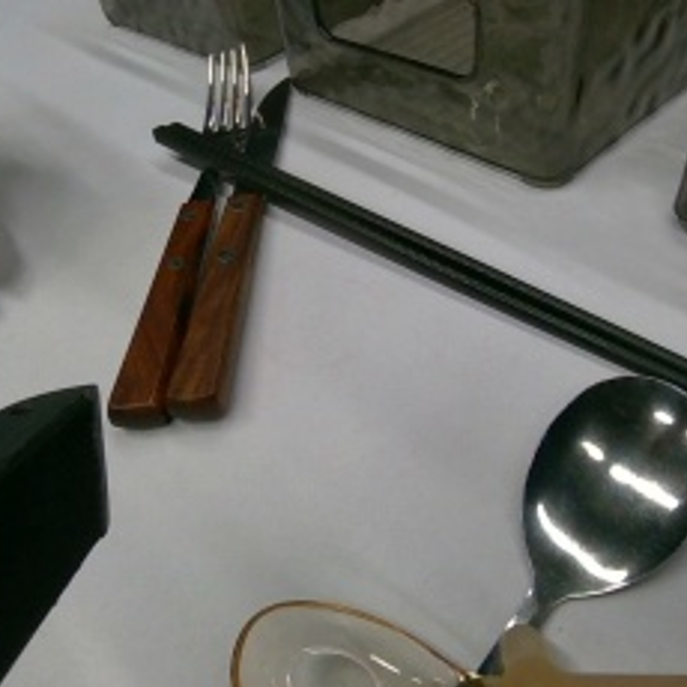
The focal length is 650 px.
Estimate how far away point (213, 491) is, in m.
0.166
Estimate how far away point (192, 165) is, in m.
0.274
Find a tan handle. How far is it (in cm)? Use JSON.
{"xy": [135, 401], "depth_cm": 17.4}
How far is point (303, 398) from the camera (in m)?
0.182
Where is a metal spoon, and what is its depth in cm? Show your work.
Pixel: (619, 485)
Endpoints: (604, 594), (634, 378)
Span in the image = √((634 - 604)² + (594 - 378)²) = 218 px
True span ≈ 4.7 cm
Distance from the camera = focal length · true span / span in the image = 650 · 4.7 / 218 = 14.0 cm
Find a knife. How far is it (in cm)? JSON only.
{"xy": [201, 380], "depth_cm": 17.5}
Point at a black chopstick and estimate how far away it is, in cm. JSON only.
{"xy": [333, 213], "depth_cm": 22.5}
